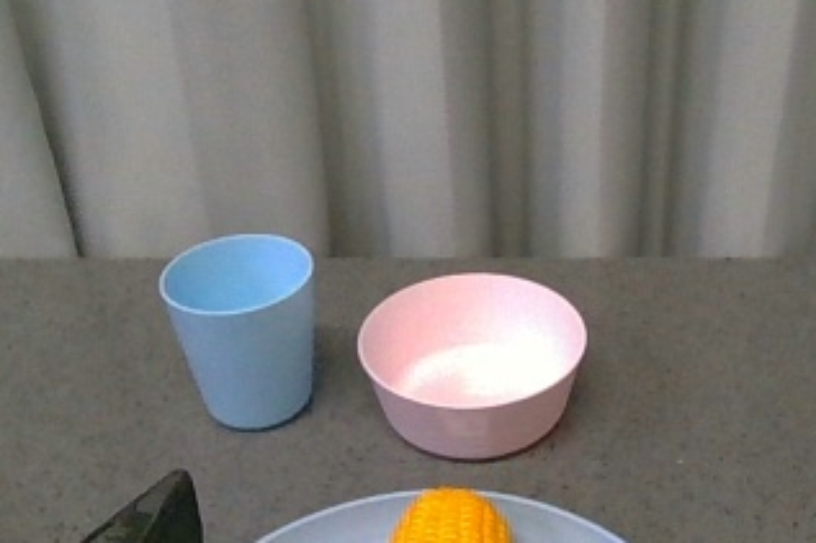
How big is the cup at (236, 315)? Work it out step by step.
Actual size ≈ 10.4 cm
Edges: (236, 235), (236, 428)
Apparent size = 428 − 235 = 193 px
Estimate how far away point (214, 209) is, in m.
0.69
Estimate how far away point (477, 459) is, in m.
0.53
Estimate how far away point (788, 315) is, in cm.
64.1
